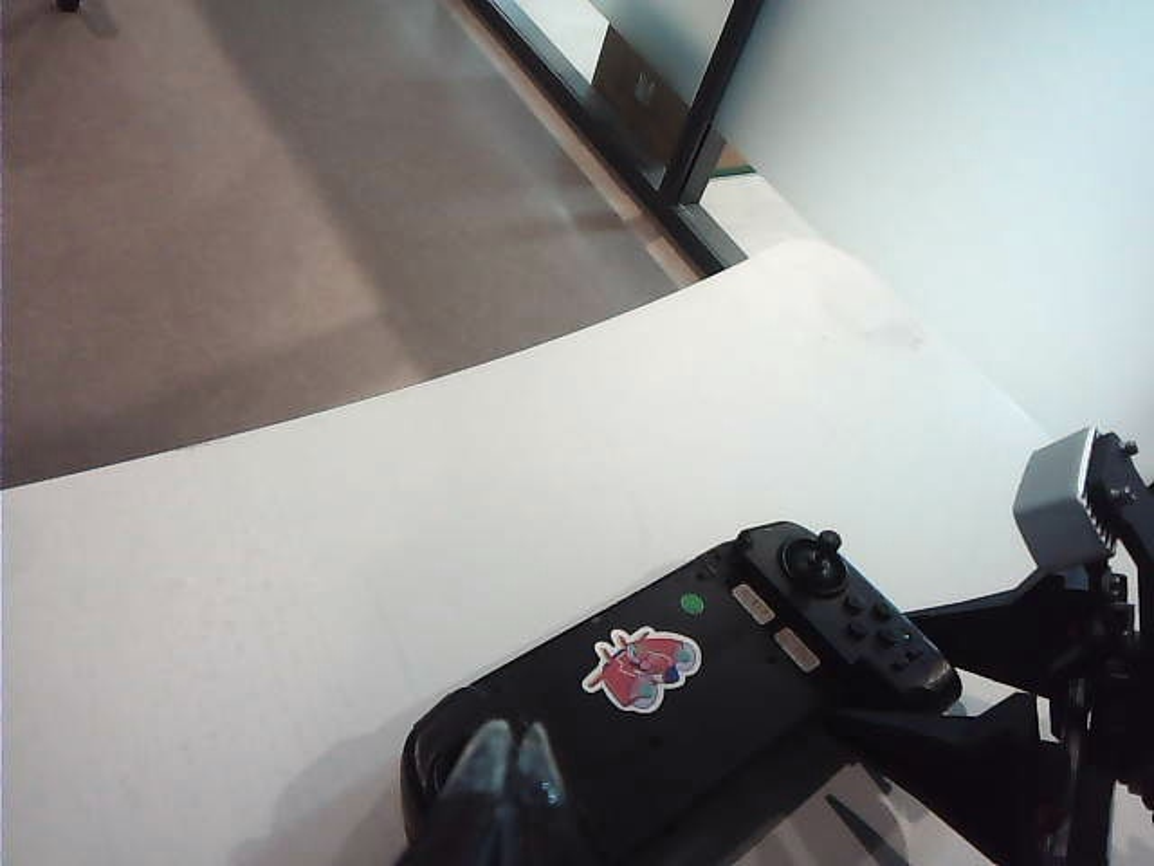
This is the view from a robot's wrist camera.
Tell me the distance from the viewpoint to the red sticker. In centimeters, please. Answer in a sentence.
From where the picture was taken, the red sticker is about 32 centimeters away.
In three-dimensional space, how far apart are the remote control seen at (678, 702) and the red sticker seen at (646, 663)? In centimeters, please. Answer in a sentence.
The vector from the remote control seen at (678, 702) to the red sticker seen at (646, 663) has a length of 2 centimeters.
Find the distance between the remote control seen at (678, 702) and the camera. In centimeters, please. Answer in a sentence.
Seen from the camera, the remote control seen at (678, 702) lies at a depth of 31 centimeters.
